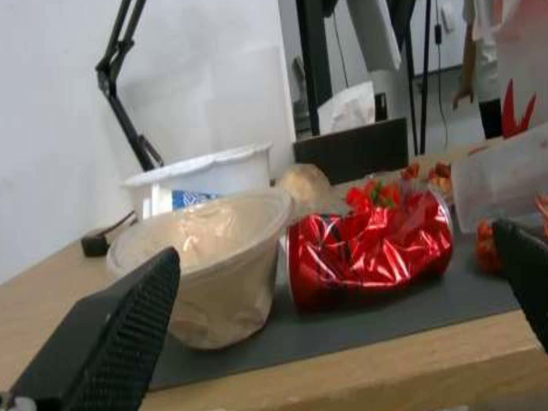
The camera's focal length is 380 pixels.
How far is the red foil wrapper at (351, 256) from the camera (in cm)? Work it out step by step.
Actual size: about 12.8 cm
Edges: (288, 271), (451, 234)
Apparent size = sqrt((451 - 288)^2 + (271 - 234)^2) = 167 px
Distance = focal length * actual size / apparent size = 380 * 12.8 / 167 = 29.1 cm
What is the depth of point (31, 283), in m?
0.585
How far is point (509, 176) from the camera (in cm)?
34.4
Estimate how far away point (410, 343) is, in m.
0.248
